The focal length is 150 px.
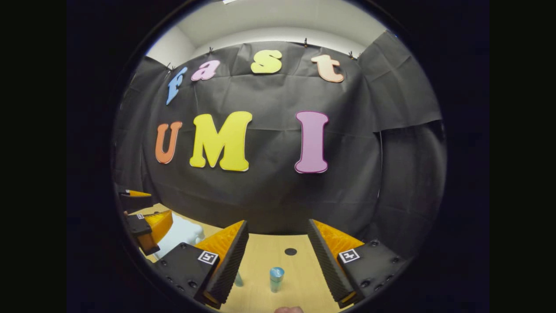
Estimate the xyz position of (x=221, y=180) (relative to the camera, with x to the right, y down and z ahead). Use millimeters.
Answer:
(-292, 133, 706)

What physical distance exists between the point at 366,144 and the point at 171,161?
1.183 metres

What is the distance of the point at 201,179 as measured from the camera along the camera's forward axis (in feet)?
2.326

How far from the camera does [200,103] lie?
0.728 m

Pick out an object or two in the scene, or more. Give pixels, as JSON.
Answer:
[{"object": "suitcase", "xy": [183, 234]}, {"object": "small blue-capped bottle", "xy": [276, 279]}]

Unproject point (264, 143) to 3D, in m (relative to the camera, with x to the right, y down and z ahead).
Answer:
(-0.065, -0.070, 0.691)

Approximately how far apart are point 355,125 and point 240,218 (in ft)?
2.866

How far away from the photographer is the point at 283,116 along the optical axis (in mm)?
697

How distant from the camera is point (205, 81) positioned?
2.373 ft

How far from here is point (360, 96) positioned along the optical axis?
0.745m

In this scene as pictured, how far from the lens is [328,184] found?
0.695 m

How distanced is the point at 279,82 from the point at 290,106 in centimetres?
18.9

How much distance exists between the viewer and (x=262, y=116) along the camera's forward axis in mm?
700

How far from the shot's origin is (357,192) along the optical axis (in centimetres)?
69.7

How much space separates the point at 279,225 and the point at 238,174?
0.382 meters
